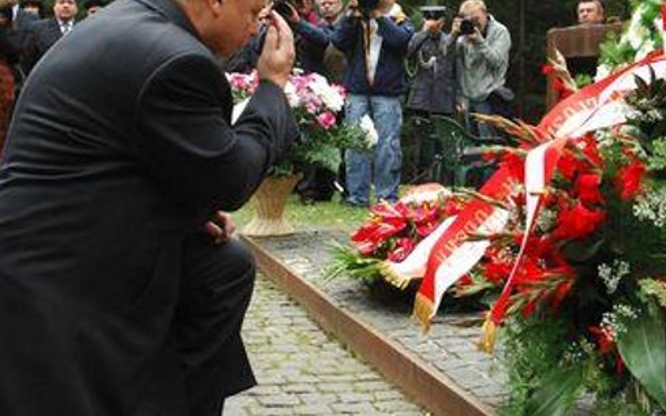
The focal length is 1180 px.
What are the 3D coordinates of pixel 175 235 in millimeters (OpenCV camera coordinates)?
(-460, 81, 3510)

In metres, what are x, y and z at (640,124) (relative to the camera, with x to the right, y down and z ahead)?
(0.93, -0.25, 3.52)

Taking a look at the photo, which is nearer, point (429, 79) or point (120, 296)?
point (120, 296)

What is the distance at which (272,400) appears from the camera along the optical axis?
4.95 m

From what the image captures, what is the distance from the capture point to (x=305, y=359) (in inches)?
226

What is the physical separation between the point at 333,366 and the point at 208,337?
1.96 meters

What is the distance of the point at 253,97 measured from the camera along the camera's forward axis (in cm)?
378

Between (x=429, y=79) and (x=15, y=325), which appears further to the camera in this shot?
(x=429, y=79)

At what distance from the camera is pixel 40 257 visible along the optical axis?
10.9 feet

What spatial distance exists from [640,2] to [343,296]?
3060 mm

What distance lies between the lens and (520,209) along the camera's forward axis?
141 inches

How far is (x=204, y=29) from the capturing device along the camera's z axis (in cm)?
363

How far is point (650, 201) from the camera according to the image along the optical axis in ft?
10.7

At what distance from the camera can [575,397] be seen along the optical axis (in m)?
3.50

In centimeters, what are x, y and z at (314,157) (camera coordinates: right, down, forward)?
(-14, -39, 911)

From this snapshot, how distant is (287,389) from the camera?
5.15 metres

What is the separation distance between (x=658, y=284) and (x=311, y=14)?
931 cm

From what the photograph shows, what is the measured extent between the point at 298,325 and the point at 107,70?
133 inches

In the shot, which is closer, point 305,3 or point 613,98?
point 613,98

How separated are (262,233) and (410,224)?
2.55 metres

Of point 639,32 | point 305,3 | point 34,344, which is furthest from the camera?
point 305,3

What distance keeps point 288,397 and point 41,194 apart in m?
1.93

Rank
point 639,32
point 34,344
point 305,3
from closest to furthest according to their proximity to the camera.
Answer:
point 34,344
point 639,32
point 305,3
